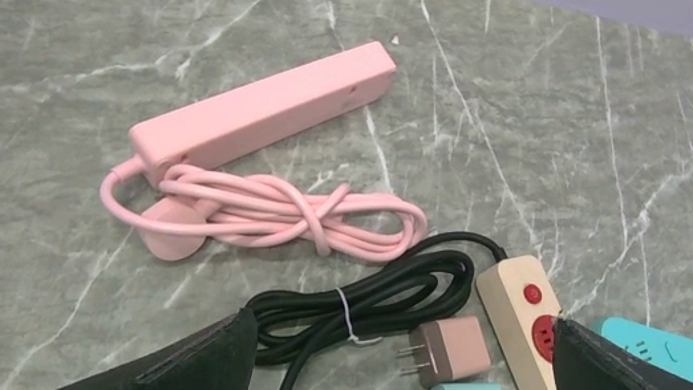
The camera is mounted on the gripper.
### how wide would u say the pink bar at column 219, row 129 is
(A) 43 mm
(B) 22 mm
(A) 43 mm

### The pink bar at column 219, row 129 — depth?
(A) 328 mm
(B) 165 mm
(A) 328 mm

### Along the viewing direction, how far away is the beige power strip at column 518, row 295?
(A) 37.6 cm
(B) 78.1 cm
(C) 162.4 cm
(A) 37.6 cm

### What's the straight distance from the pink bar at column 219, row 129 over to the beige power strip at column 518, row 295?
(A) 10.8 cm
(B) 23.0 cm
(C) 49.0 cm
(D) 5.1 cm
(B) 23.0 cm

